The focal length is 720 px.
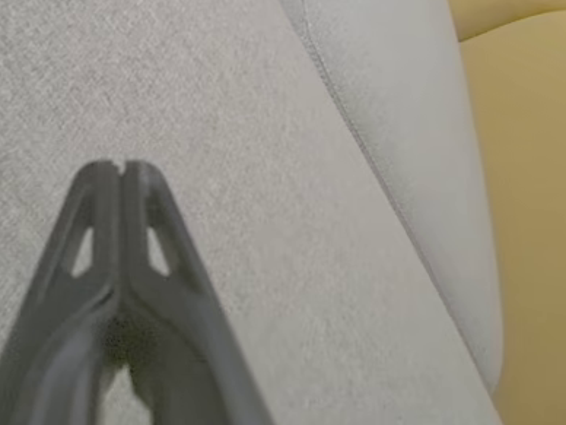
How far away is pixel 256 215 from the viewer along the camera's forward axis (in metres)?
0.29

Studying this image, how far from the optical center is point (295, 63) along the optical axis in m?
0.41

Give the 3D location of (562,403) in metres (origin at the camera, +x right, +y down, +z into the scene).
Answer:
(0.310, 0.214, 0.930)

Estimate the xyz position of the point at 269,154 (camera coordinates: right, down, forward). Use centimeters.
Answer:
(-0.6, -2.6, 31.6)

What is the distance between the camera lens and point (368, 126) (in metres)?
0.70

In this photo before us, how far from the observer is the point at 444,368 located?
1.531 feet

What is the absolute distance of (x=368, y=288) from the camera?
38.0cm

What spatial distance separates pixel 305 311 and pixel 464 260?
569 millimetres

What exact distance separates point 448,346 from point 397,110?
0.30 meters

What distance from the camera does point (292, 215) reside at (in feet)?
1.05

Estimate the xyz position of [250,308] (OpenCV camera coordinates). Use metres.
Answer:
(-0.012, 0.034, 0.263)

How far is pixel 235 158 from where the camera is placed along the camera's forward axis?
0.934 feet

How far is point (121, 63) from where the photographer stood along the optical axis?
0.23 m

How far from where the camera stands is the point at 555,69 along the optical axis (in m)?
1.50

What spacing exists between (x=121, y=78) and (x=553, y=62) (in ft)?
4.75
